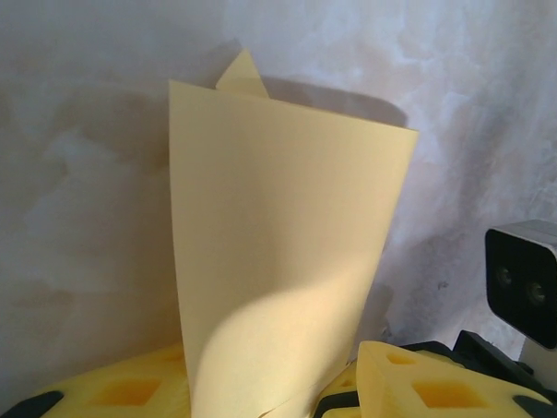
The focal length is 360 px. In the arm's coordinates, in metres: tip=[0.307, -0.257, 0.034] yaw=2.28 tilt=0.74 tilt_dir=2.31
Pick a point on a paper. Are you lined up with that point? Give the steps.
Paper: pixel (281, 299)
Spot straight below the gripper: (266, 339)
Offset right in the image ≈ 0.005 m
Offset up in the image ≈ 0.012 m
Image right, in the arm's axes = (cos(yaw), sin(yaw)) = (cos(2.28), sin(2.28)) = (-0.651, 0.759)
Image up, in the arm's axes = (-sin(yaw), cos(yaw)) = (-0.759, -0.651)
Move = offset right × image right + offset up × image up = 0.005 × (-0.651, 0.759) + 0.012 × (-0.759, -0.651) = (-0.012, -0.004) m
Target = tip + move = (0.307, -0.257) + (-0.012, -0.004) = (0.295, -0.261) m
Distance to move = √((-0.012)² + (-0.004)²) = 0.013 m
Lined up (within 0.02 m)? 0.013 < 0.02, so yes
